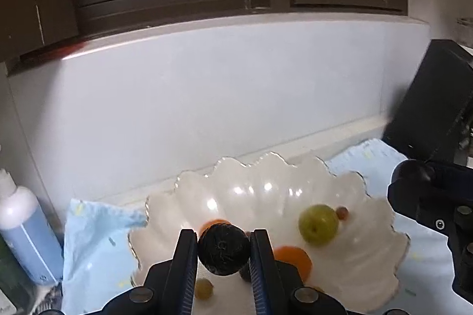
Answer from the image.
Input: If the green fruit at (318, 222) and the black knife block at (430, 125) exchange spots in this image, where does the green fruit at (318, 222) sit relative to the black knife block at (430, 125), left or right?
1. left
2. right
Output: 2. right
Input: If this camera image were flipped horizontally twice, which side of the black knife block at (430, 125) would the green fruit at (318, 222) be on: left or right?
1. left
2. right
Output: 1. left
